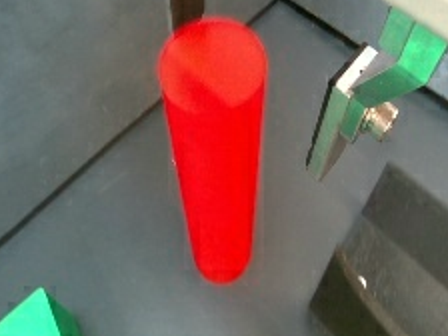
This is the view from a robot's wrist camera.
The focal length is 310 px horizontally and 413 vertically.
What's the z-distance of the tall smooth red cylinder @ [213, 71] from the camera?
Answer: Approximately 14.0cm.
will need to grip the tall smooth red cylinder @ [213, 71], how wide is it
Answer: Around 4.3cm, I'd say.
